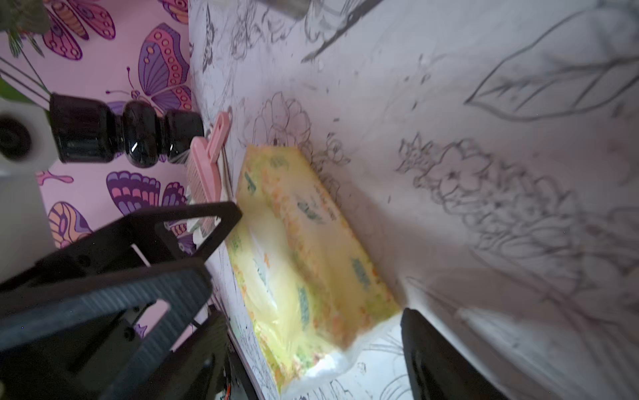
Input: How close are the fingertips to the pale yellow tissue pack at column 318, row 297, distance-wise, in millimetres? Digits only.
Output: 11
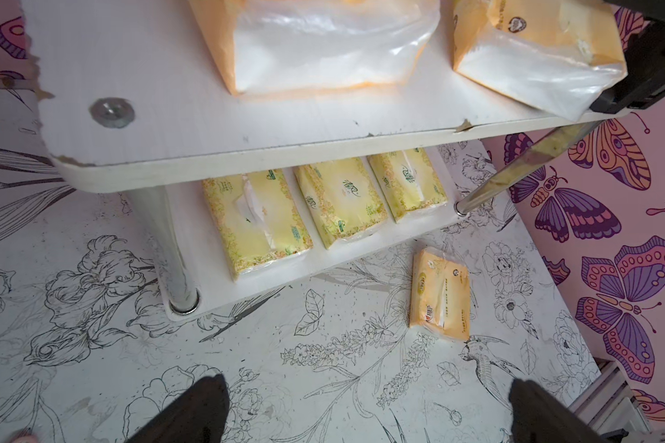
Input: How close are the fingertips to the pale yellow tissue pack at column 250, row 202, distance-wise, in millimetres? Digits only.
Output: 305
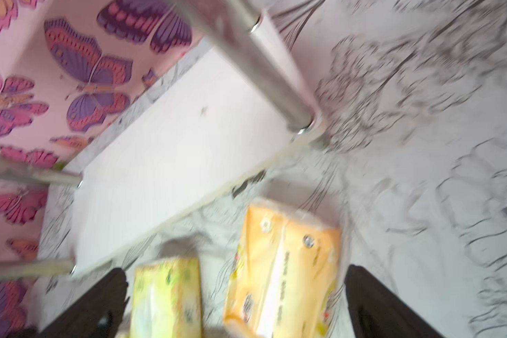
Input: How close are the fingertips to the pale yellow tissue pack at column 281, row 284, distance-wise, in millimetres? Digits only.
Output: 160
